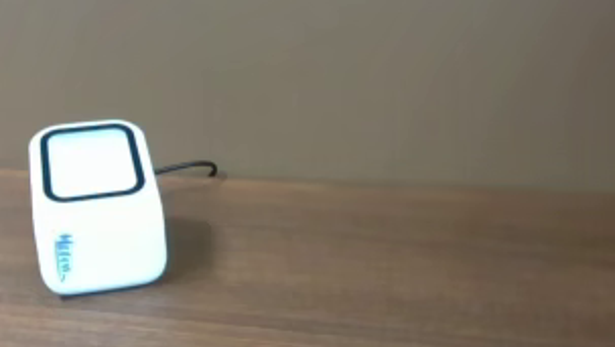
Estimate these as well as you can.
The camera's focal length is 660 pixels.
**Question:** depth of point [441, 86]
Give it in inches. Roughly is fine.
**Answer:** 24 inches

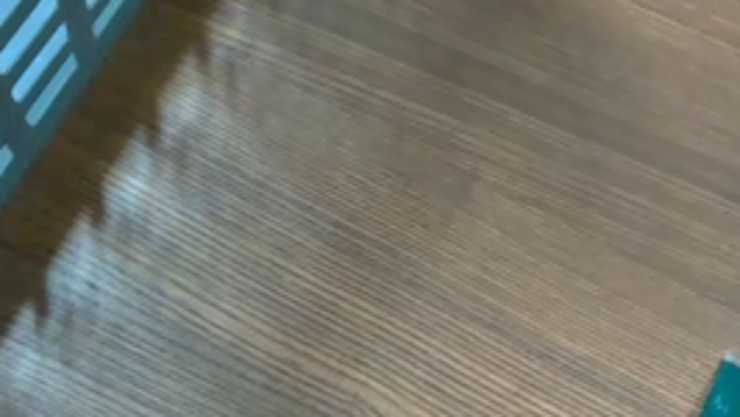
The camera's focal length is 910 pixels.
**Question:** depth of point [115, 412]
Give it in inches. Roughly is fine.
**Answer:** 13 inches

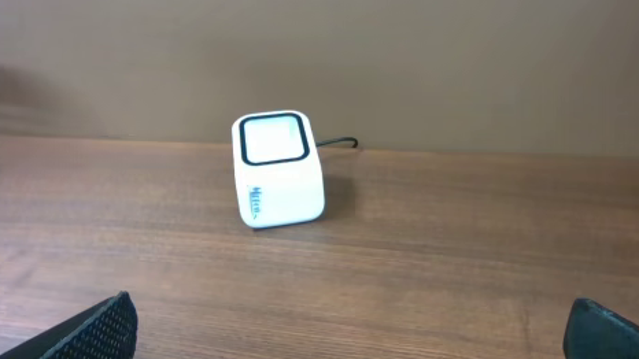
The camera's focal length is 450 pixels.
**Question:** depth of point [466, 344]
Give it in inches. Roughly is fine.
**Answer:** 13 inches

